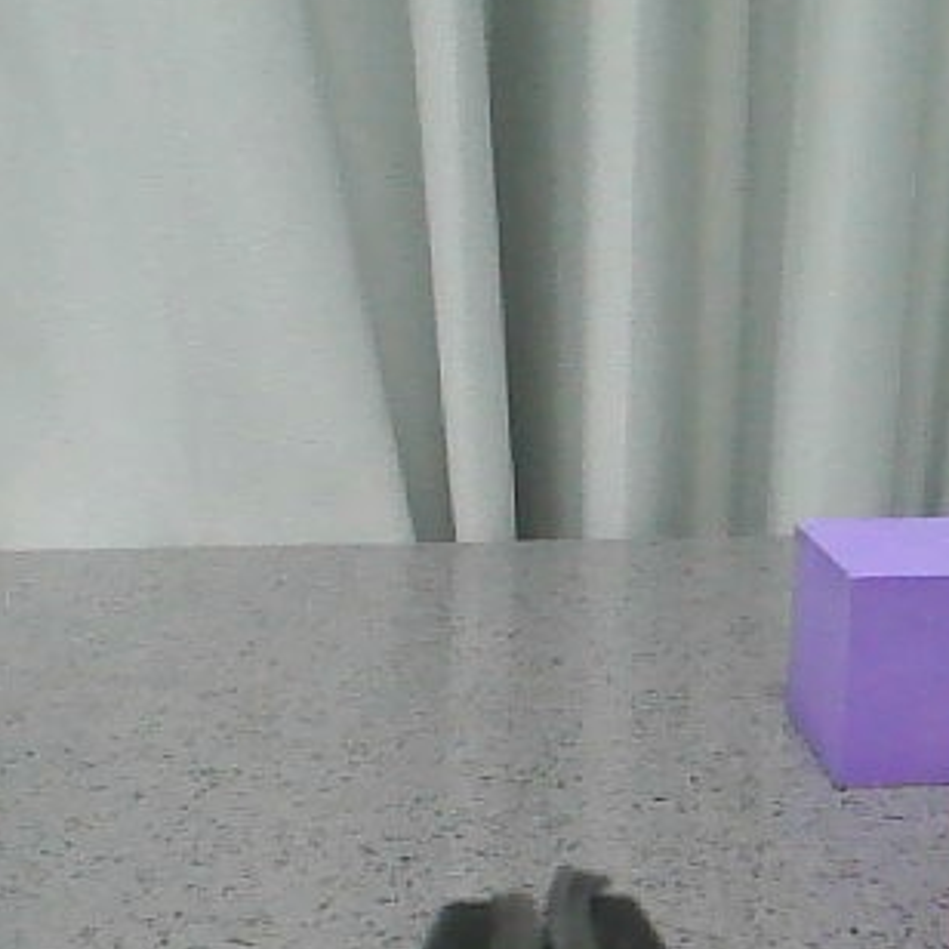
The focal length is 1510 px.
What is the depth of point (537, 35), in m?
0.607
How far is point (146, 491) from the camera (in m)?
0.650
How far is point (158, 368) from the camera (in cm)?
63.2
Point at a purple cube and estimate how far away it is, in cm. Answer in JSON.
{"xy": [935, 623], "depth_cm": 39.3}
